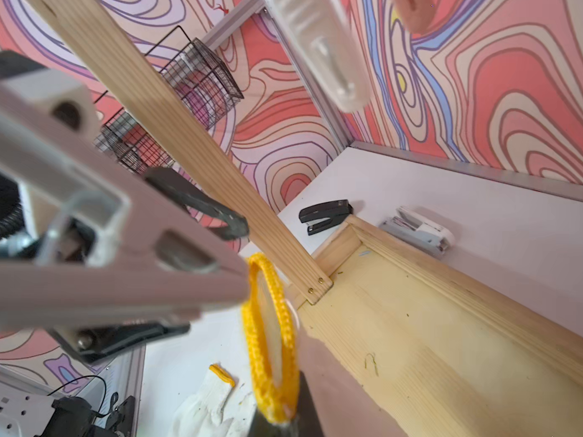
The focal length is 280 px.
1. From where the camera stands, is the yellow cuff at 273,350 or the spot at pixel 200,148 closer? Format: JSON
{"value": "yellow cuff at 273,350"}
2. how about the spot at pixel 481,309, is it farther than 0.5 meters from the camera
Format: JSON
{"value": false}
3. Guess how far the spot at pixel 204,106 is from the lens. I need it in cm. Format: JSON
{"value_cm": 64.9}
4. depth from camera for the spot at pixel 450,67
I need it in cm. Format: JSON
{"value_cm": 40.5}
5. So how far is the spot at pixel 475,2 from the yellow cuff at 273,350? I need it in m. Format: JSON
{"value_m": 0.420}
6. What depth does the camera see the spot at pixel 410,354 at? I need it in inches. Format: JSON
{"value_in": 12.4}
